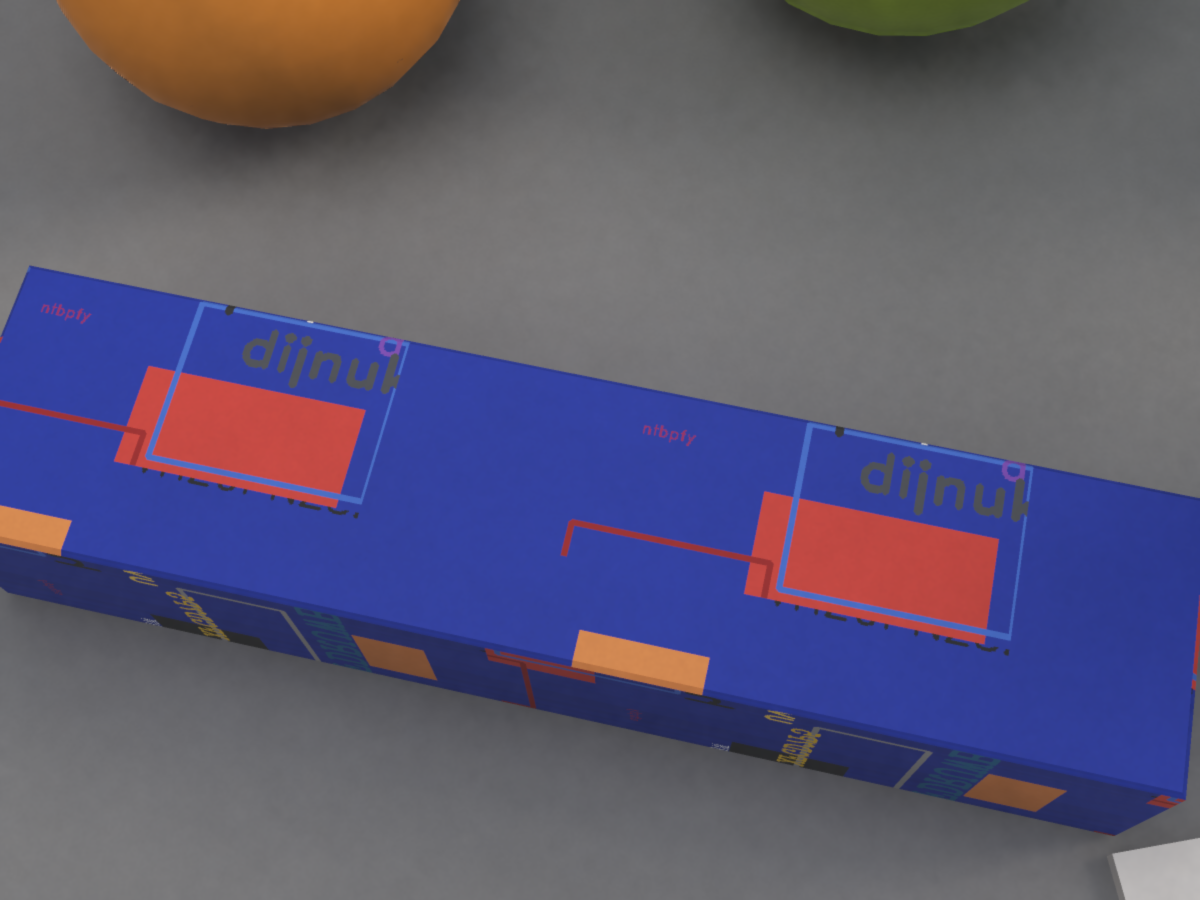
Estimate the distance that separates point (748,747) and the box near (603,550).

4.4 centimetres.

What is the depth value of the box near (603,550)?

23.6 centimetres.

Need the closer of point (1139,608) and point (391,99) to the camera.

Point (1139,608).

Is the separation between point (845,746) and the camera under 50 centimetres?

Yes.

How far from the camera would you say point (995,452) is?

28.0 centimetres.

